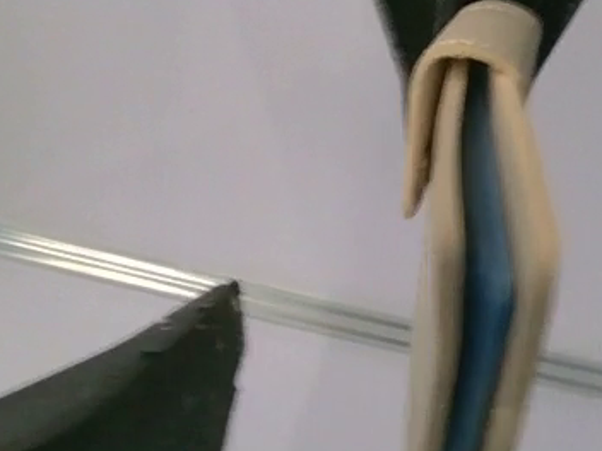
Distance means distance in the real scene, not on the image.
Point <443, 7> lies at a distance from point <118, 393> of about 94 mm.
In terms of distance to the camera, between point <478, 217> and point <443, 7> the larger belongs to point <443, 7>.
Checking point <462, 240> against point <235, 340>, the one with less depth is point <462, 240>.
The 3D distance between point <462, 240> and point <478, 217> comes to 5 mm.
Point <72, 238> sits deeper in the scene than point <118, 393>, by 911 mm.
